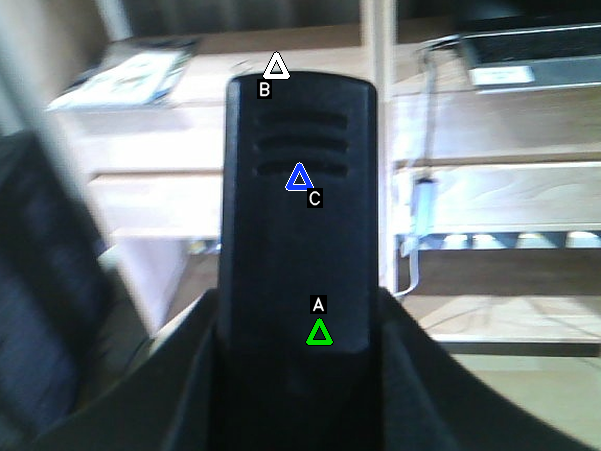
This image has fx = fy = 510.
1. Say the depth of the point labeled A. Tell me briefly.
It's roughly 10.4 centimeters from the lens.
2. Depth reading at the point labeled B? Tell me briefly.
The depth is 88.5 centimeters.
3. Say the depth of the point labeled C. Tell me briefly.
11.0 centimeters.
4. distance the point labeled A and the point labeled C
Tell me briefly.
It comes to 3.2 centimeters.
